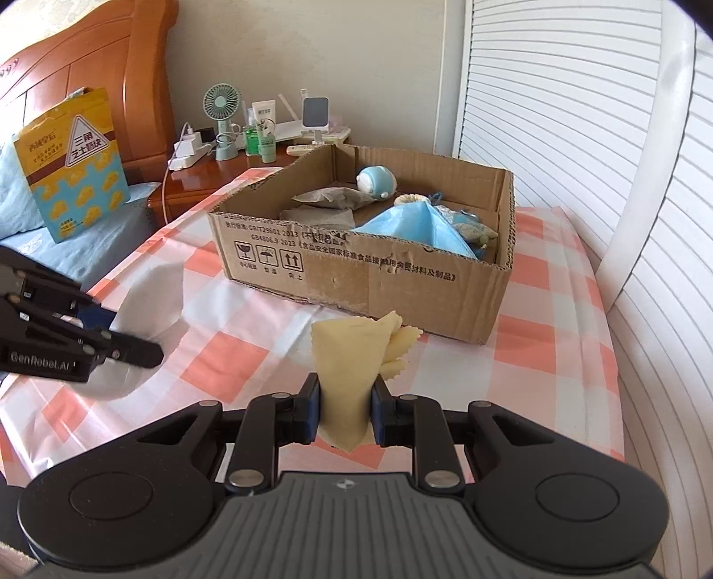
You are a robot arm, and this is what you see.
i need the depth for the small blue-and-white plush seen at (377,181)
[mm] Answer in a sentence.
The small blue-and-white plush seen at (377,181) appears at a camera distance of 377 millimeters.
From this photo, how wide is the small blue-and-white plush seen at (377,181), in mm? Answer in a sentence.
Width-wise, the small blue-and-white plush seen at (377,181) comes in at 49 millimeters.
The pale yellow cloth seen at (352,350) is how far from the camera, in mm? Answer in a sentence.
From where the picture was taken, the pale yellow cloth seen at (352,350) is about 143 millimeters away.
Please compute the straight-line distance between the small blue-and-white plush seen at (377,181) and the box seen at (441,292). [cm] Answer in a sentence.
A string stretched from the small blue-and-white plush seen at (377,181) to the box seen at (441,292) would measure 20.9 centimeters.
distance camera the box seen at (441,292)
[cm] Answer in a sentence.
From the viewpoint of this photo, the box seen at (441,292) is 22.3 centimeters away.
